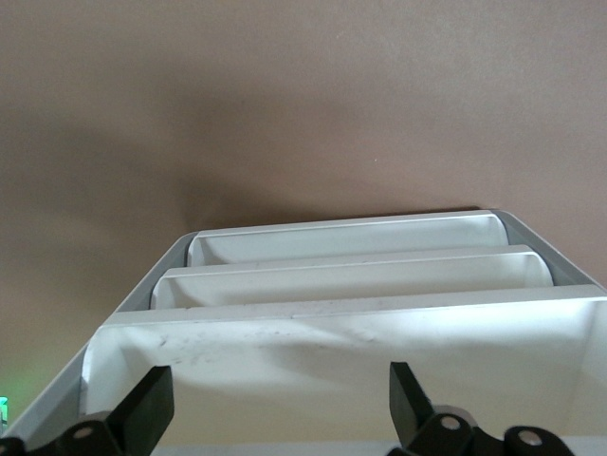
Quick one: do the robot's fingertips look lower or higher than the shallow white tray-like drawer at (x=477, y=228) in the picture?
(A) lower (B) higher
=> (A)
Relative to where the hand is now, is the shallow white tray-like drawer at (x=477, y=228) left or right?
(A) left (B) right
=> (B)
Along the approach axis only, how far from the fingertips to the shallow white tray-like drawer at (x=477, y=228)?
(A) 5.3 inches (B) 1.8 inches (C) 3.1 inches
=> (A)
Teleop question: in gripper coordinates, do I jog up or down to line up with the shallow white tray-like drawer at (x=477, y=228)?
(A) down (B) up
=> (B)
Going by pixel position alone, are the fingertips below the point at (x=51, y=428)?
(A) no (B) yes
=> (A)
